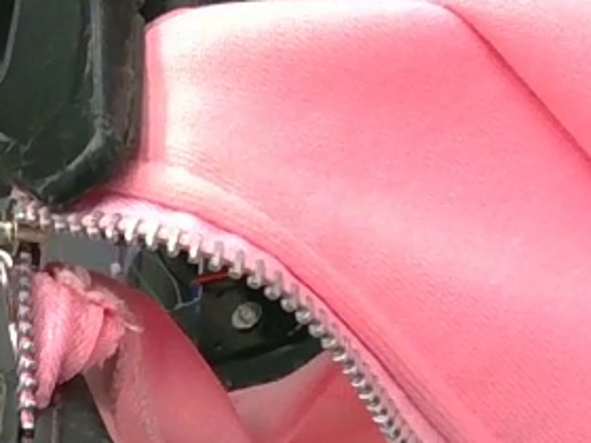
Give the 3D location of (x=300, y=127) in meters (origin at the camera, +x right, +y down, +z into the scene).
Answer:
(0.000, -0.012, 0.125)

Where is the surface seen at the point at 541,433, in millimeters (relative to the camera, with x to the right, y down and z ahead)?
(29, 26, 121)

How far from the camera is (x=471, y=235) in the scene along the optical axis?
0.412 ft

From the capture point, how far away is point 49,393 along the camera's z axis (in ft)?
0.389

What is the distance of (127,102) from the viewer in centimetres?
11.7

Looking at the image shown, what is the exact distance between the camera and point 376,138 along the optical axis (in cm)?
12.7

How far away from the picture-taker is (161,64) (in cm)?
12.6

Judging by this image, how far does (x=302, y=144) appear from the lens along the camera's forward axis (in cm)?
12.4

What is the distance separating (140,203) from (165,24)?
1.15 inches

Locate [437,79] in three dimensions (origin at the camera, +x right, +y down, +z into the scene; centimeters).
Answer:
(1.8, -1.9, 12.9)

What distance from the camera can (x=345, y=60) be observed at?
0.127 meters

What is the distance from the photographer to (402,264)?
121mm

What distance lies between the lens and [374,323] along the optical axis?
118 mm
